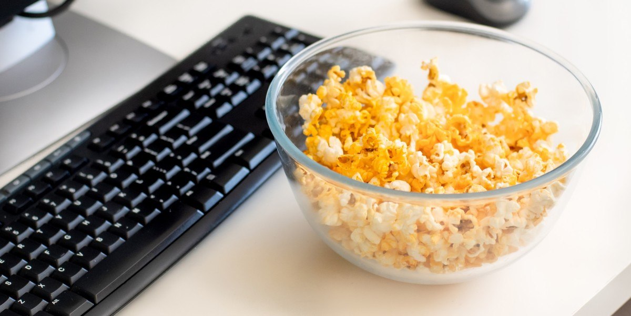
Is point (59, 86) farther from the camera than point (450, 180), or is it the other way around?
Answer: Point (59, 86) is further away.
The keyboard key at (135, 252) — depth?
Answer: I'd say 57.2 cm.
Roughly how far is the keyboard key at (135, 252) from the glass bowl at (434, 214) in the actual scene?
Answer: Roughly 18.6 cm in a straight line.
